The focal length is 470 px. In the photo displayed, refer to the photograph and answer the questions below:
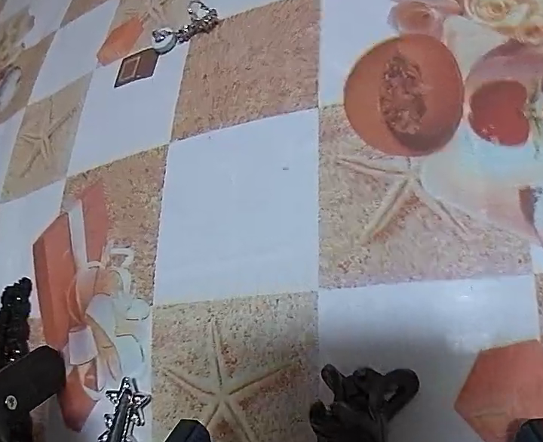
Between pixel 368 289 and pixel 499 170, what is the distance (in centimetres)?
5.4

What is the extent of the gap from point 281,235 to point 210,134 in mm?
55

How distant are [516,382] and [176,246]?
121 mm

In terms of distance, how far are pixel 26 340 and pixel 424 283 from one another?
0.174m

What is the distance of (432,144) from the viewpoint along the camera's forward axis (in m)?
0.139

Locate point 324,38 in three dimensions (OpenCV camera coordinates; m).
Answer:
(0.018, -0.073, 0.174)

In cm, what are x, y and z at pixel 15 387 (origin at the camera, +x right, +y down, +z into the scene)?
(-9.3, 5.2, 13.8)

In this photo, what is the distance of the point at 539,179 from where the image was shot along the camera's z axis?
0.121 meters

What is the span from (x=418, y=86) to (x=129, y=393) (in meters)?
0.147

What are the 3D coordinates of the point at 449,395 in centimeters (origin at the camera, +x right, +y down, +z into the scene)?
(4.7, 4.6, 11.2)

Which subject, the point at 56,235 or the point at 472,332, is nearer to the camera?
the point at 472,332

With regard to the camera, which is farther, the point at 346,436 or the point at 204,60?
the point at 204,60

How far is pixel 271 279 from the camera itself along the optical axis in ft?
0.479

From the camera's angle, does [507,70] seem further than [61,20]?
No

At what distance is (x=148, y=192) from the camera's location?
7.18 inches

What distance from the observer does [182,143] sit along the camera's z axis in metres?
0.183

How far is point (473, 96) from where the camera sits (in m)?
0.140

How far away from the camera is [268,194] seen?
0.517 feet

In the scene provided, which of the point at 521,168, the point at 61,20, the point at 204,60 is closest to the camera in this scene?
the point at 521,168

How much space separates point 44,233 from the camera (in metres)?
0.206

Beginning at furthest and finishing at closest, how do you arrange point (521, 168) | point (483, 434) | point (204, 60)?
point (204, 60) > point (521, 168) > point (483, 434)

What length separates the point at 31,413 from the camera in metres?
0.176

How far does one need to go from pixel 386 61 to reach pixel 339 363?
106mm
